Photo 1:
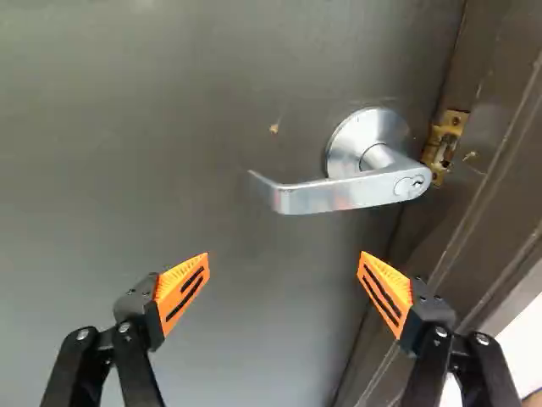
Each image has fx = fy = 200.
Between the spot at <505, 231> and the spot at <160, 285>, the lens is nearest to the spot at <160, 285>.
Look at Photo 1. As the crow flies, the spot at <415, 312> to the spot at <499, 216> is 119 millimeters.
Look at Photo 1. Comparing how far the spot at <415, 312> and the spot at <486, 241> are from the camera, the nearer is the spot at <415, 312>.
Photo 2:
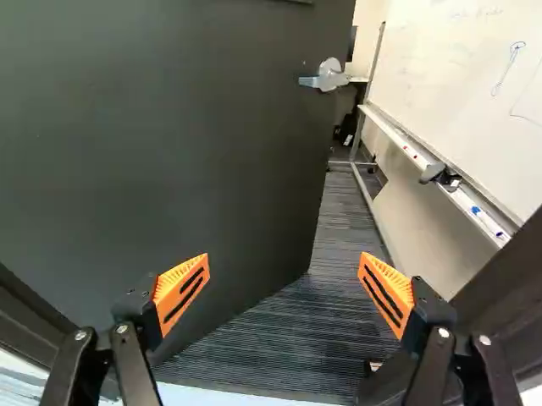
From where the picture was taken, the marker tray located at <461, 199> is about 687 millimeters away.
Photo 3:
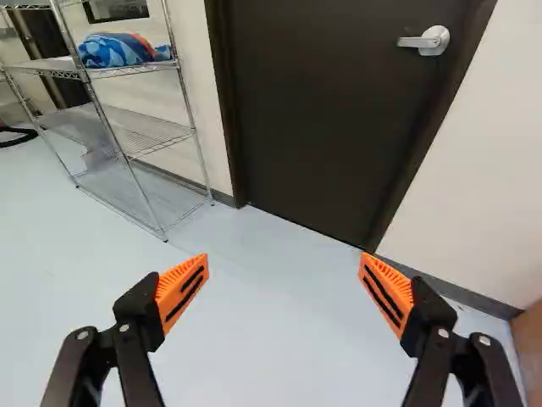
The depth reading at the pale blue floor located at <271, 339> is 797 millimeters.
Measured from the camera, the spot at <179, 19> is 909 millimeters away.
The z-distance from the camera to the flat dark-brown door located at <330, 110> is 870 millimeters.
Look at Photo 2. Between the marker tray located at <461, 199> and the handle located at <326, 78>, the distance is 612 millimeters.
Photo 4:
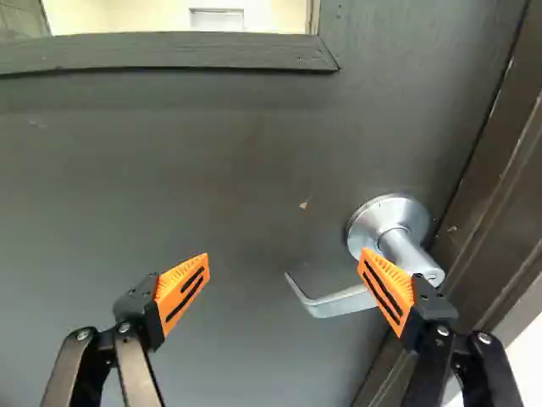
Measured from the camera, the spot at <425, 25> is 138 millimeters away.
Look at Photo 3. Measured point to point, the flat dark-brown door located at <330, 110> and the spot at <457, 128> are 457 millimeters apart.
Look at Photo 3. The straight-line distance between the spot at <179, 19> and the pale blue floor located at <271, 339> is 1459 millimeters.
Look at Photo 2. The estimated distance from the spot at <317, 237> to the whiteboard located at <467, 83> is 1092 millimeters.
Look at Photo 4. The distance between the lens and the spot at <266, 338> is 304 millimeters.
